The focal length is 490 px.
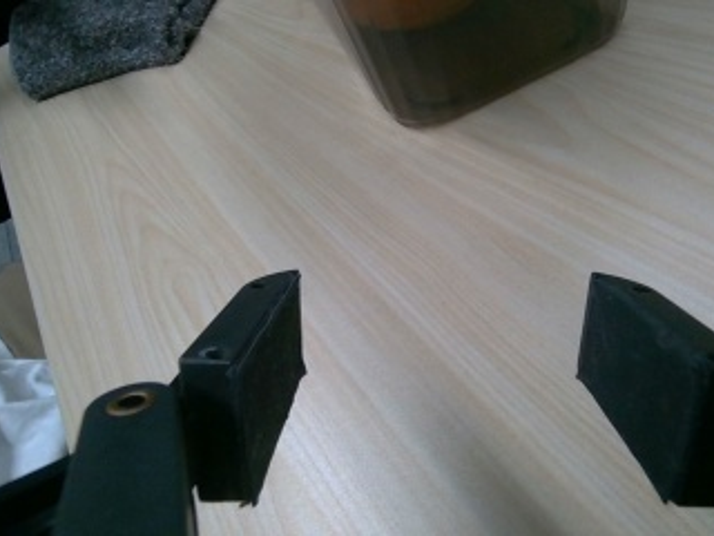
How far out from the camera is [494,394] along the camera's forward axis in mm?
153

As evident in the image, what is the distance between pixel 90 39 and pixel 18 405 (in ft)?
0.90

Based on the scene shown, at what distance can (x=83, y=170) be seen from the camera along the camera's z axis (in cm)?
33.4

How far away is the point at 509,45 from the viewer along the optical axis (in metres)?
0.21

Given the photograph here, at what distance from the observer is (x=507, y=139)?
0.21 m

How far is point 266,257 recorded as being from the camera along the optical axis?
8.89 inches

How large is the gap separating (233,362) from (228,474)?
0.68 inches

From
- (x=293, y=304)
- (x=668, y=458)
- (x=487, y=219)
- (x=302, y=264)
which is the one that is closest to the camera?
(x=668, y=458)

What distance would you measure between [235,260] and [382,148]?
8.9 cm

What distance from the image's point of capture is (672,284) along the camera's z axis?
0.495 ft

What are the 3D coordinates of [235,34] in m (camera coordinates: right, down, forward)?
(-0.092, -0.178, 0.377)

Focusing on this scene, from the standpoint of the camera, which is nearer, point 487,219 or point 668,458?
point 668,458

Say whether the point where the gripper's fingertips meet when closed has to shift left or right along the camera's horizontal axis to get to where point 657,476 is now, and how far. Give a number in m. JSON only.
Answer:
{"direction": "right", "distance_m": 0.030}

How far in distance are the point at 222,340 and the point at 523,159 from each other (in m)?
0.17

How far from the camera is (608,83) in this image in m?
0.21

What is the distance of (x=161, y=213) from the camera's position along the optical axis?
0.28 m

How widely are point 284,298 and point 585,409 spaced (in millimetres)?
103

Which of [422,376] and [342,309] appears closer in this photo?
[422,376]

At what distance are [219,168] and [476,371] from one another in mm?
192

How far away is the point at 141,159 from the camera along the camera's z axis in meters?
0.32

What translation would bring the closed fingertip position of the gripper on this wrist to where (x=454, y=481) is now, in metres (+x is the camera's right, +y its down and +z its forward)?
(0.011, 0.057, 0.031)

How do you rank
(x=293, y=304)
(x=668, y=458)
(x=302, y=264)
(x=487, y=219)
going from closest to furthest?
(x=668, y=458) → (x=293, y=304) → (x=487, y=219) → (x=302, y=264)

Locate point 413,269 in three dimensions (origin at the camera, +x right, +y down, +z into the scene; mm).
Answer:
(23, 0, 192)

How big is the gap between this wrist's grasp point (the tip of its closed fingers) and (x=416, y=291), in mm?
75

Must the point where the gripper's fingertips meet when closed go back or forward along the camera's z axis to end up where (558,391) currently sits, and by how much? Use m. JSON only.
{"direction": "forward", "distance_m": 0.034}

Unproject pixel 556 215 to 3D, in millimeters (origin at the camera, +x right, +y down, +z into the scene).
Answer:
(77, -20, 182)

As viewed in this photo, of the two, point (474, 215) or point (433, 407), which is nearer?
point (433, 407)
